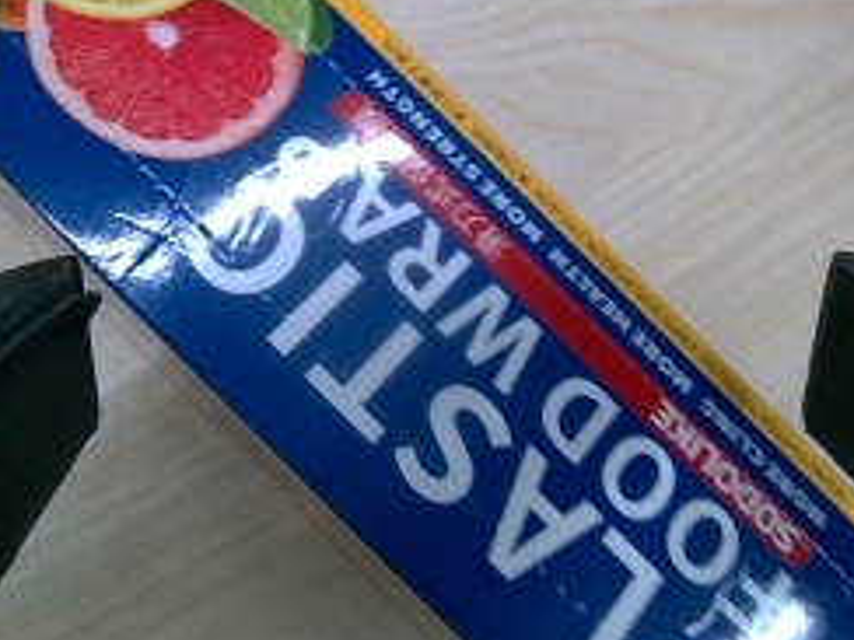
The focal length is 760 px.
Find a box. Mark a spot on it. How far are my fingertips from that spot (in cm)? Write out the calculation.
Where the fingertips would meet: pixel (439, 285), depth ~ 11.4 cm
Box: pixel (306, 211), depth ~ 9.4 cm
Ahead = object depth - fingertip depth = 9.4 - 11.4 = -2.0 cm
Right of the fingertips ~ -1.8 cm
Down from the fingertips ~ -1.0 cm
Distance = sqrt(ahead**2 + right**2 + down**2) = sqrt((-2.0)**2 + (-1.8)**2 + (-1.0)**2) = 2.9 cm
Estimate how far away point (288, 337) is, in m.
0.089
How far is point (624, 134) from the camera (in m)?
0.175
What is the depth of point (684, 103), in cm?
18.2
